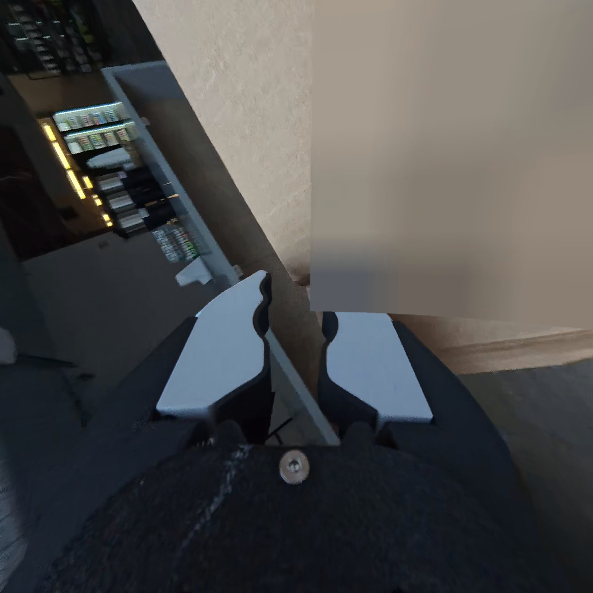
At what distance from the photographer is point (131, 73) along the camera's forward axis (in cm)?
229.3

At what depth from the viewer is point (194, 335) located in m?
0.08

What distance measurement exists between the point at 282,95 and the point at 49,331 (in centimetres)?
391.2

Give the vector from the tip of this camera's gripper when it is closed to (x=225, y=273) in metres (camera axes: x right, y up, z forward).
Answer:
(-0.515, 0.155, 1.674)

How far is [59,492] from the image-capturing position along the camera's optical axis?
0.05m

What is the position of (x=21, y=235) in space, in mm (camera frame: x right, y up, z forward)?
(-4041, 895, 3651)

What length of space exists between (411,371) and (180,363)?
6.9 cm

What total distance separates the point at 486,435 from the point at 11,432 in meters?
2.37

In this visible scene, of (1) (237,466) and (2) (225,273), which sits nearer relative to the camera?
(1) (237,466)

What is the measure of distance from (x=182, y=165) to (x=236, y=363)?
287.3cm

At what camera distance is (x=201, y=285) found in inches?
161.05

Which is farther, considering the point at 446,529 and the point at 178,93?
the point at 178,93

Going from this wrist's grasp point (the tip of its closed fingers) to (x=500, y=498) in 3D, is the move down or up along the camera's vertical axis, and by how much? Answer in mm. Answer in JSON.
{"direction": "down", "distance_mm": 50}

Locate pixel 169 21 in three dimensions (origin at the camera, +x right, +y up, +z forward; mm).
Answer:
(-60, 131, 118)

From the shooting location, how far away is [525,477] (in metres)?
1.76

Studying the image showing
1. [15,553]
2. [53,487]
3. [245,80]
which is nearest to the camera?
[245,80]

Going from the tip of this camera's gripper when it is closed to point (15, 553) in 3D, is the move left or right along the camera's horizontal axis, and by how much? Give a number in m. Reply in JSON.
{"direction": "left", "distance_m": 1.383}

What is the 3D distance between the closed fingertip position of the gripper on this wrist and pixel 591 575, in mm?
3177

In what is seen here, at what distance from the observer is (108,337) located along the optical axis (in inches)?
142.15

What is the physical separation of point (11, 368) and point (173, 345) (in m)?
2.52

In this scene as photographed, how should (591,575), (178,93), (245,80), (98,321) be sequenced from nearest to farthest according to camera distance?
(245,80)
(591,575)
(178,93)
(98,321)

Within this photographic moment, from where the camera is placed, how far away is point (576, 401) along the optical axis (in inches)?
49.74

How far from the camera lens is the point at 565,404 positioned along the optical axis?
131.7 cm

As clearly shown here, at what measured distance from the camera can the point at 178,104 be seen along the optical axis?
8.633 feet

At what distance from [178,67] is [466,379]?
222.1cm

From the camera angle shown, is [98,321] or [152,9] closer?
[152,9]

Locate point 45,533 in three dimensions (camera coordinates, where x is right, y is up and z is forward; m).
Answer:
(-0.040, -0.038, 0.040)
